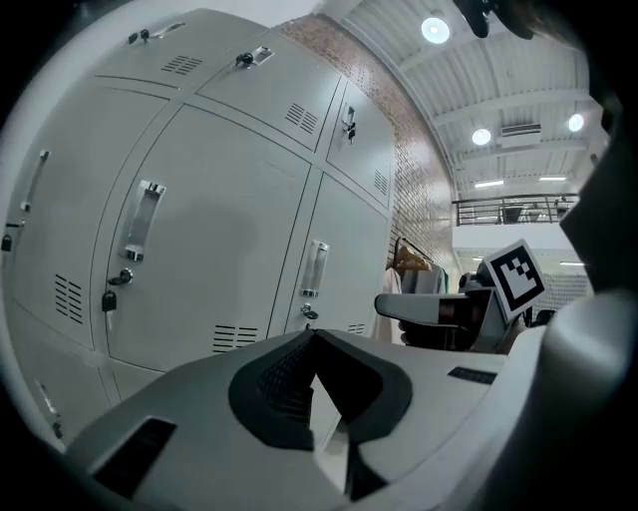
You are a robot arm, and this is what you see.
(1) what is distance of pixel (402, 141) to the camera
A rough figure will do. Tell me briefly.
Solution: Seen from the camera, pixel (402, 141) lies at a depth of 60 in.
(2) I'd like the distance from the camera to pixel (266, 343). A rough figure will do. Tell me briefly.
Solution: From the viewpoint of this photo, pixel (266, 343) is 3 in away.
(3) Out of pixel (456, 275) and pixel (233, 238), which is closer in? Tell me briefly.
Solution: Of pixel (233, 238) and pixel (456, 275), the one nearer the lens is pixel (233, 238).
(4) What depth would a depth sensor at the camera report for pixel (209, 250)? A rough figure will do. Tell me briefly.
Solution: Pixel (209, 250) appears at a camera distance of 7 in.
